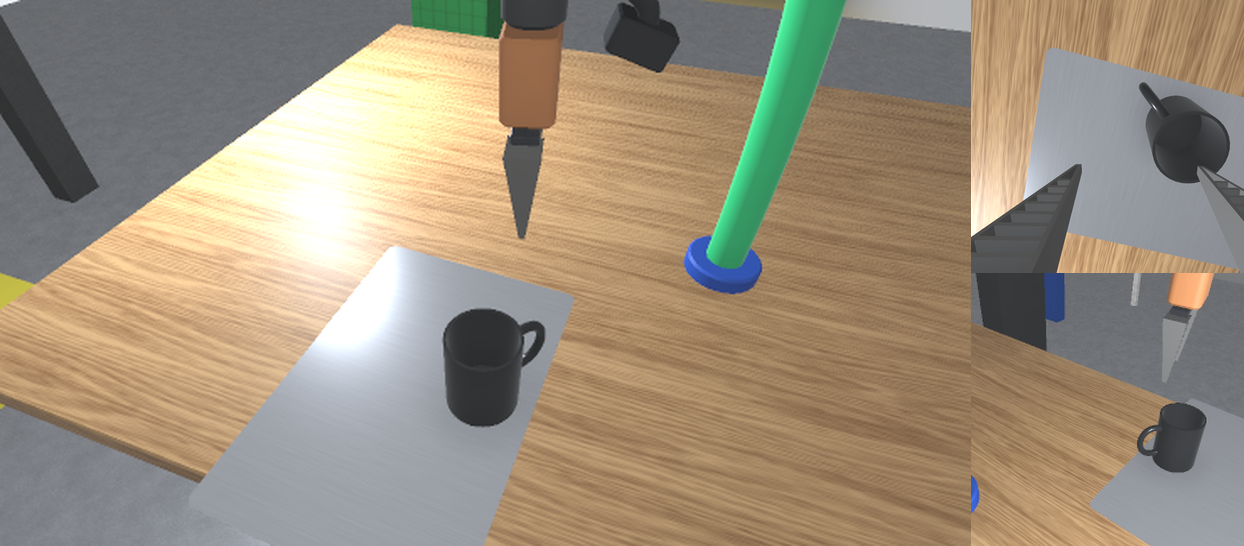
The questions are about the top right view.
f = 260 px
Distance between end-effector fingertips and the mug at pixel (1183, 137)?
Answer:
0.203 m
